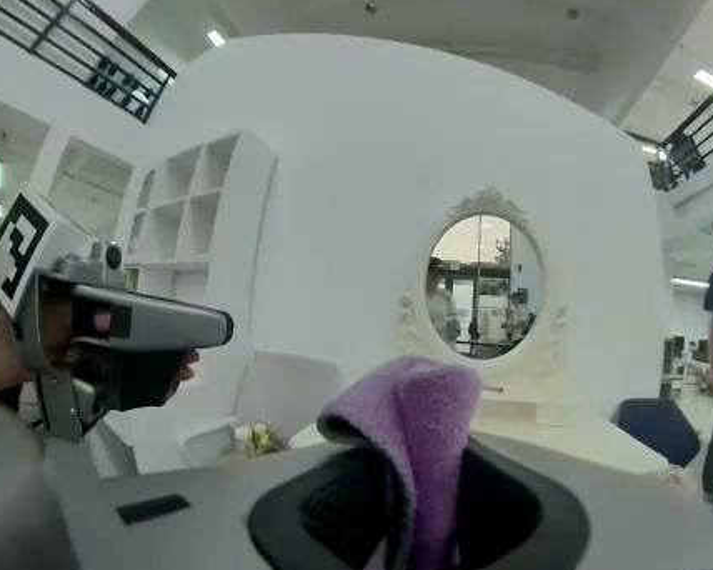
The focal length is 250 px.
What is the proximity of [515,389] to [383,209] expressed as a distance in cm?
87.7

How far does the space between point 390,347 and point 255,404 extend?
68.6 cm

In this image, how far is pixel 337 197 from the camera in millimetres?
1145

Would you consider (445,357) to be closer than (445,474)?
No

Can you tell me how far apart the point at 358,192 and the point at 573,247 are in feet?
3.026

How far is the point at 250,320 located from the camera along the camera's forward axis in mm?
1246

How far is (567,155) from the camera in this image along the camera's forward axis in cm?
77.1

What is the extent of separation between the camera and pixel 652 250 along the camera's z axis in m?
0.578

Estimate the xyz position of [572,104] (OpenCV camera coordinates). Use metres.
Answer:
(0.969, -0.938, 0.796)

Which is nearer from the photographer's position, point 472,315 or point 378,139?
point 472,315

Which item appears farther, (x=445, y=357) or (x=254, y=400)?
(x=254, y=400)

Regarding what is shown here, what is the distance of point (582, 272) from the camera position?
0.692 m

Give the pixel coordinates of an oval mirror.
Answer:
[485,287]

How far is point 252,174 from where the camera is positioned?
1.224 meters

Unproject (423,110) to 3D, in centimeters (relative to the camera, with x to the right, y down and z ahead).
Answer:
(27.4, -83.3, 104.6)

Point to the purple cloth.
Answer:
(412, 465)

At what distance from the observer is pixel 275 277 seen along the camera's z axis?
4.015 ft

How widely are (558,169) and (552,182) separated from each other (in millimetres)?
81

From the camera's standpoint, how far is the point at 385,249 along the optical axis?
1.014 metres
